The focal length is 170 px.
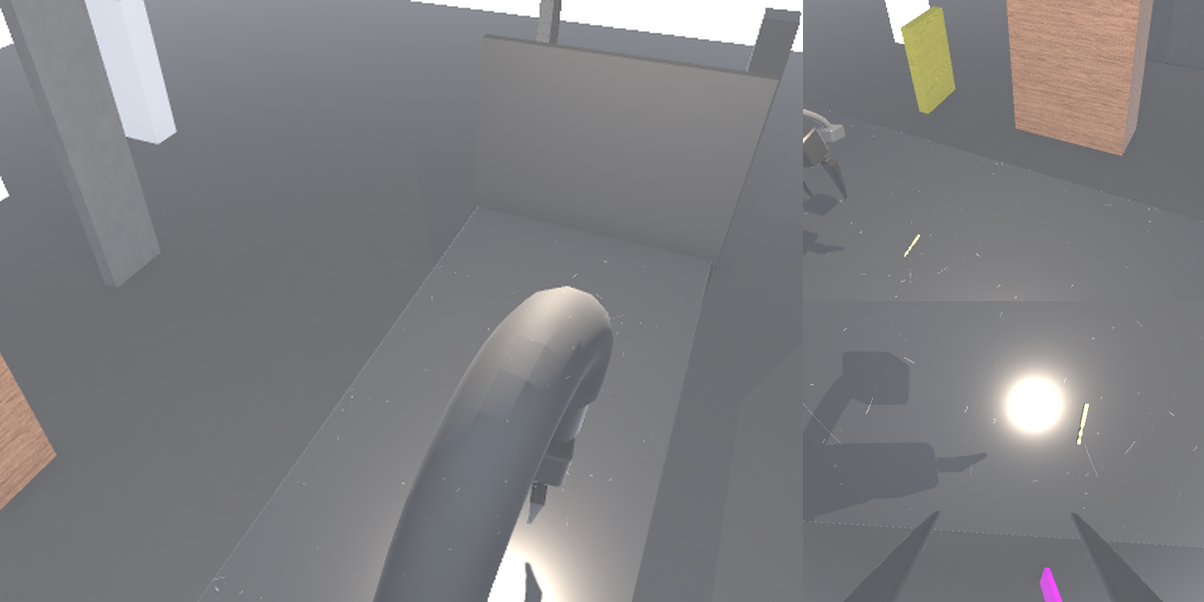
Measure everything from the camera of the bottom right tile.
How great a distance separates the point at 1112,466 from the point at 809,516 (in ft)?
1.56

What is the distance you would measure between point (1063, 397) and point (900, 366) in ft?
0.70

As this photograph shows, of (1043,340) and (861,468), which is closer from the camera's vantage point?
(1043,340)

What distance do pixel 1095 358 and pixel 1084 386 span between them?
0.04m

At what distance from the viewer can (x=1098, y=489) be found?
0.935 feet

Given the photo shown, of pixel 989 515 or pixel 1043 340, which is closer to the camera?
pixel 1043 340

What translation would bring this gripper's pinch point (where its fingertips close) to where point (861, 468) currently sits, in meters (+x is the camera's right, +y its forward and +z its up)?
(-0.201, 0.127, 0.016)

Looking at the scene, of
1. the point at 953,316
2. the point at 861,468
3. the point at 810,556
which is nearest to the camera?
the point at 953,316

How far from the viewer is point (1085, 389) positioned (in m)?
0.23

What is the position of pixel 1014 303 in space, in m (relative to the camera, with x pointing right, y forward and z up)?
(0.013, 0.195, 0.173)

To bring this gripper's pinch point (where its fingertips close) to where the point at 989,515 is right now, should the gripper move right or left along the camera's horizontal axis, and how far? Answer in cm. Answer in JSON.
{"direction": "left", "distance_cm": 2.4}

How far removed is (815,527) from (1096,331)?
6.100 feet

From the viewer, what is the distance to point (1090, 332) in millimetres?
212

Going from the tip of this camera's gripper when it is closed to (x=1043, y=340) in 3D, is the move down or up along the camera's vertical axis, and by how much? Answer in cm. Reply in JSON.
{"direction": "up", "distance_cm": 17.9}

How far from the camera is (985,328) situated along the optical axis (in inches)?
7.85

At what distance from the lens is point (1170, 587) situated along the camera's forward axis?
5.877 ft

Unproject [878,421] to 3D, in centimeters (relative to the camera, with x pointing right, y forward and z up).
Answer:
(-16.4, 21.8, 3.9)

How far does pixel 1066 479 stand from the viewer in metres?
0.27

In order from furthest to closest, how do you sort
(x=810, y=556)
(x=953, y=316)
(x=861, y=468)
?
(x=810, y=556), (x=861, y=468), (x=953, y=316)

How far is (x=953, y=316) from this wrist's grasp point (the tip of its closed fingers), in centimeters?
22.2

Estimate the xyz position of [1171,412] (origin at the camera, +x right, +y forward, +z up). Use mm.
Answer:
(258, 256, 60)

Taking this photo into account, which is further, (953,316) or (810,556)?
(810,556)

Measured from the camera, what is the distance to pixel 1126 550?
5.089ft

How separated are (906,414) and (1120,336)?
29.7 cm

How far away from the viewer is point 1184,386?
246mm

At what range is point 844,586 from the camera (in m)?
1.35

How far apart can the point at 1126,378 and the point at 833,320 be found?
1.202ft
